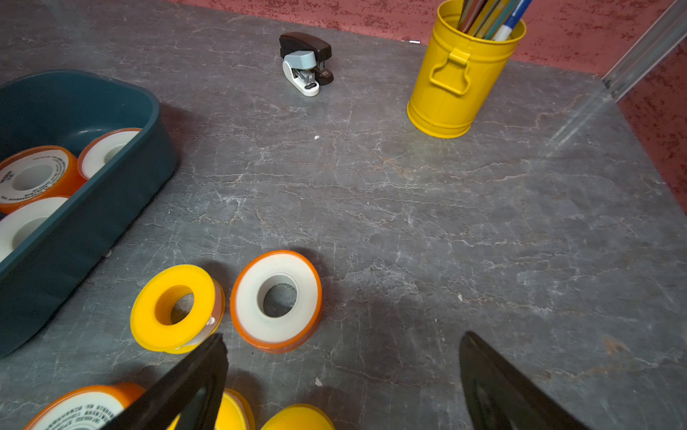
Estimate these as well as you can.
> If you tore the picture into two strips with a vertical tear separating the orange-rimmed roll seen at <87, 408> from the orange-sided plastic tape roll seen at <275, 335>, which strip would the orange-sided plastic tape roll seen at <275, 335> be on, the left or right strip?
right
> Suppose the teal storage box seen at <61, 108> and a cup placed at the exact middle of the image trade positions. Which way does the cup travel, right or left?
left
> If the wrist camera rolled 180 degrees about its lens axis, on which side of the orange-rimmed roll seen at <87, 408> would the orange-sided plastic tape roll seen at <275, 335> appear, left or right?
left
